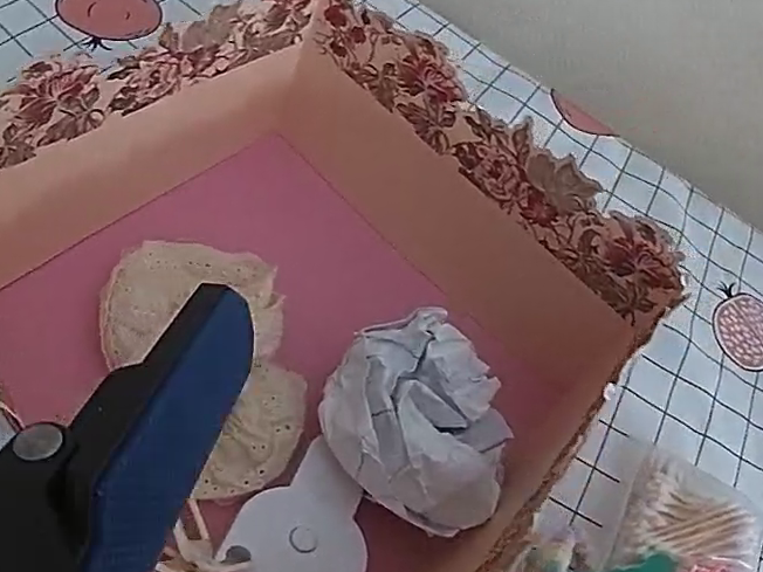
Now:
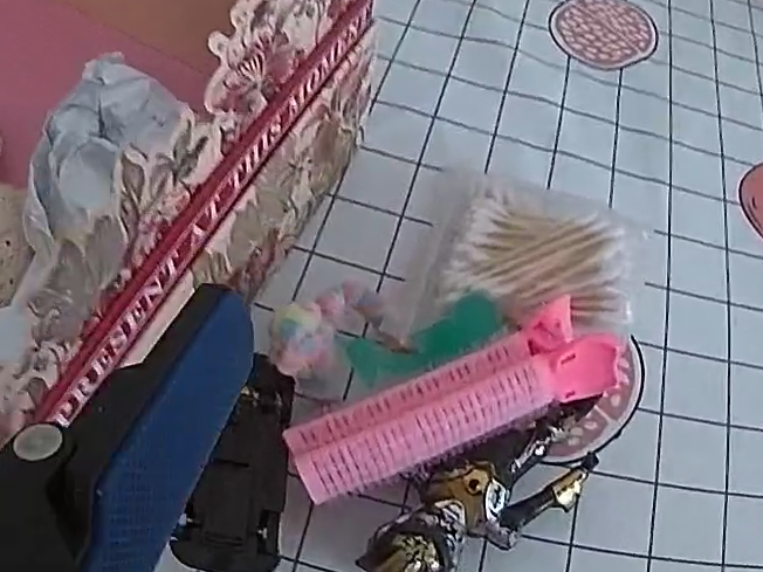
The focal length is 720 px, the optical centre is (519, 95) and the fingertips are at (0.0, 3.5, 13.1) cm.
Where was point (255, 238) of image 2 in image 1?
[540, 501]
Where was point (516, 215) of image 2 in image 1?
[685, 492]
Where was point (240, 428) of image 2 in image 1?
out of view
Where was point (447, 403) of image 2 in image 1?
out of view
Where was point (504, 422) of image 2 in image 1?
out of view
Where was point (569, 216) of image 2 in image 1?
[719, 499]
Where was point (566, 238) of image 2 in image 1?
[719, 517]
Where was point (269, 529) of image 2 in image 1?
out of view
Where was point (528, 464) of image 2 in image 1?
out of view
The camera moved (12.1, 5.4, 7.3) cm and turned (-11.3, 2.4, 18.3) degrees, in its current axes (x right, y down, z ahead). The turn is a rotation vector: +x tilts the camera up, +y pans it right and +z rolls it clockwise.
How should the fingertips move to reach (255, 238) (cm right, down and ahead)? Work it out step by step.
Match in image 1: (540, 501)
Lens distortion: too large to triangulate
Depth ≈ 21.9 cm
Right of the camera ≈ -8.5 cm
Down from the camera ≈ 4.6 cm
From the fingertips = (right, down, depth) - fingertips = (-8.5, 4.6, 21.9) - (0.0, 3.5, 13.1) = (-8.5, 1.1, 8.8) cm
Between the fingers? no
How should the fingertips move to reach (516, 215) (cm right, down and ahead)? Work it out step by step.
Match in image 1: (685, 492)
Lens distortion: too large to triangulate
Depth ≈ 28.0 cm
Right of the camera = (x - centre x) * depth / focal length = (516 - 519) * 28.0 / 720 = -0.1 cm
Down from the camera = (y - centre y) * depth / focal length = (215 - 95) * 28.0 / 720 = 4.7 cm
From the fingertips = (right, down, depth) - fingertips = (-0.1, 4.7, 28.0) - (0.0, 3.5, 13.1) = (-0.1, 1.2, 14.9) cm
Between the fingers? no
